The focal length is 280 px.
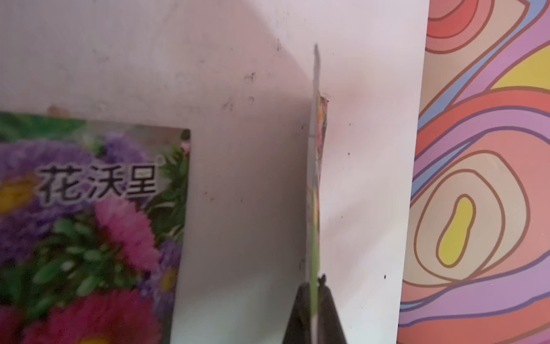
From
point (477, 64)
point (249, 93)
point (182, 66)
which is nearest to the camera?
point (182, 66)

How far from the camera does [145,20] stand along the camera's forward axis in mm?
80

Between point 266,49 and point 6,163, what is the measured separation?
0.084 meters

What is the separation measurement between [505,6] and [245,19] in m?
0.364

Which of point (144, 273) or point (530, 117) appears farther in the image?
point (530, 117)

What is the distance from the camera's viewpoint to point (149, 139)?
0.088 m

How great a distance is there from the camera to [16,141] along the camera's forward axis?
0.226 ft

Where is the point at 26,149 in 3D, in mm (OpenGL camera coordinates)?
(-55, 5, -70)

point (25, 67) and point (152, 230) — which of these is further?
point (152, 230)

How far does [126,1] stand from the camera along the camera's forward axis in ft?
0.251

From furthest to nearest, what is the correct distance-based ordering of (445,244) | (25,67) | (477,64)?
1. (445,244)
2. (477,64)
3. (25,67)

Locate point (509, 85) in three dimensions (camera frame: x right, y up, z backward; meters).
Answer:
(0.280, 0.096, -0.291)

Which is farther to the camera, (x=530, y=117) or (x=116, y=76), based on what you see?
(x=530, y=117)

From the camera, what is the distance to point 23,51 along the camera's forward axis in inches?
2.61

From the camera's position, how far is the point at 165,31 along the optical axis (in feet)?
0.278

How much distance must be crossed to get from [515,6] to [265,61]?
1.175ft

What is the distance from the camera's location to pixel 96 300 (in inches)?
3.42

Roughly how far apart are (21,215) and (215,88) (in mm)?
58

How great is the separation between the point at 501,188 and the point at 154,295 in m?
0.376

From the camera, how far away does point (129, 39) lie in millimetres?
79

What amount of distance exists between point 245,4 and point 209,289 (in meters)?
0.103

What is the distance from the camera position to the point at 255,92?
11.3cm

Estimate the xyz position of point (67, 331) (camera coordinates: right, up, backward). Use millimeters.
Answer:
(-53, -38, -84)
